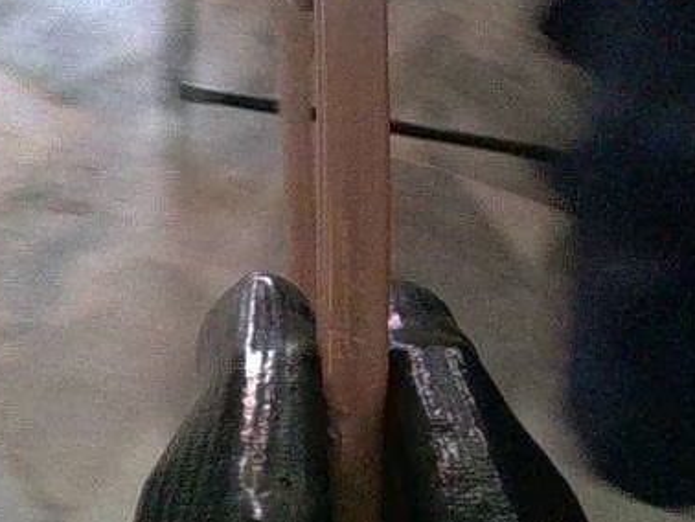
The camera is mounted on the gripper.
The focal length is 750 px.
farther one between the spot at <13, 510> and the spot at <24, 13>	The spot at <24, 13>.
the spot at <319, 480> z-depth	6.1 centimetres.
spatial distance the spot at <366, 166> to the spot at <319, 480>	2.9 centimetres.
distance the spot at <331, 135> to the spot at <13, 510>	68.9 centimetres.
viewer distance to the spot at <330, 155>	7.1 centimetres.
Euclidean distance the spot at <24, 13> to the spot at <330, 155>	104.1 centimetres.
